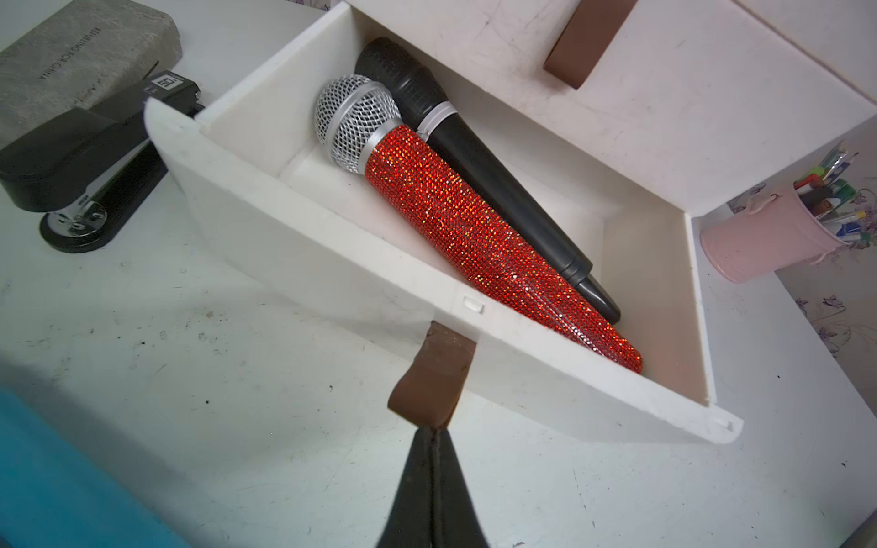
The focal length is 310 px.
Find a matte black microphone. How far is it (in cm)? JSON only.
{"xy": [498, 189], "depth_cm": 19.0}
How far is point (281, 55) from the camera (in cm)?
13.4
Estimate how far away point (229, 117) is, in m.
0.12
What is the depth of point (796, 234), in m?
0.39
